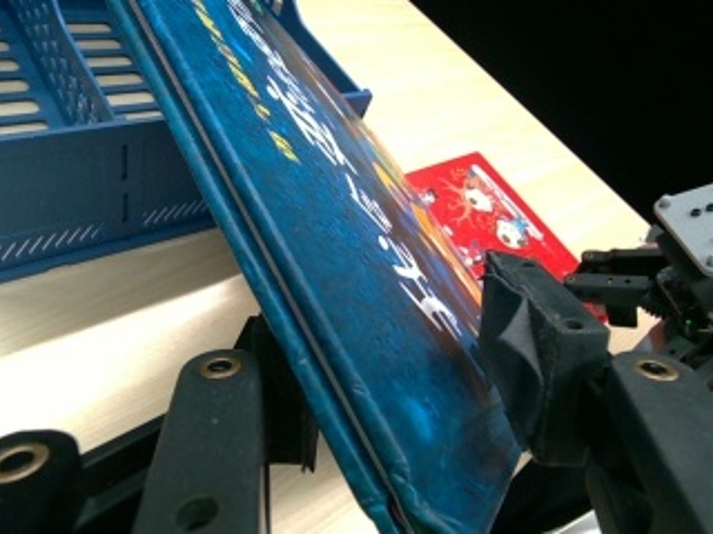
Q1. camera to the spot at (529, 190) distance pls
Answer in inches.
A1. 20

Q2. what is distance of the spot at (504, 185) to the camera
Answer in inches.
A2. 17

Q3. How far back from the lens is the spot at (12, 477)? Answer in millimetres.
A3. 54

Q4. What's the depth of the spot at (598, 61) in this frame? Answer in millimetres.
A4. 1133

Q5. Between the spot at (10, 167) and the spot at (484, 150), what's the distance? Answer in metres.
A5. 0.43

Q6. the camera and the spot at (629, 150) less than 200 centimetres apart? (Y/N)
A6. Y

